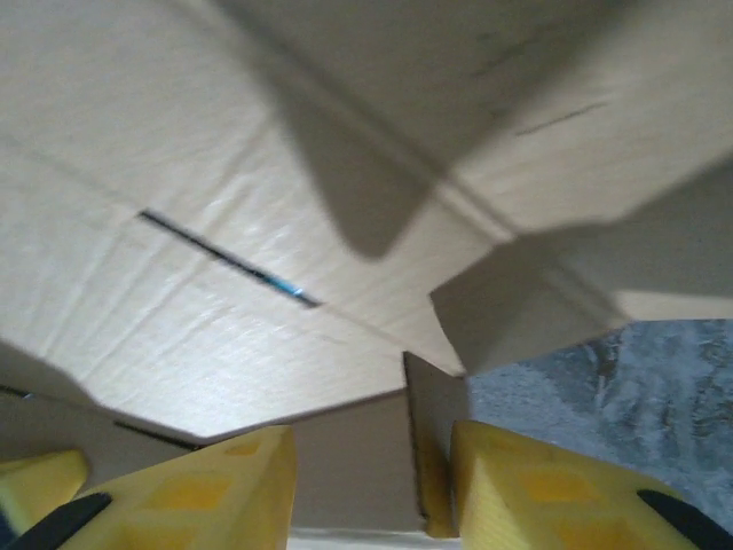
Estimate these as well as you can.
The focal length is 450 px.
1. quick q: the spot at pixel (138, 312) under 60 millimetres from the cam?
no
2. what depth is the spot at pixel (709, 368) at
about 211 millimetres
3. For this image, determine the depth of the spot at pixel (254, 316).
about 109 millimetres
4. Say the depth of the spot at pixel (305, 138).
about 64 millimetres
5. Tell me how far into the scene the spot at pixel (613, 476) sits, measured from the camera.
about 67 millimetres
